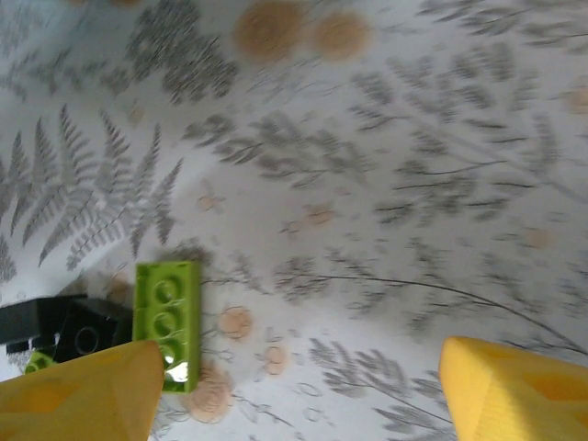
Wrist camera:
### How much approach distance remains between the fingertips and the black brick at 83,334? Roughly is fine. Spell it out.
Sixty-seven millimetres

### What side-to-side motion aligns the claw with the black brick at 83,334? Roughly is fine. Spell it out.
One hundred seven millimetres to the left

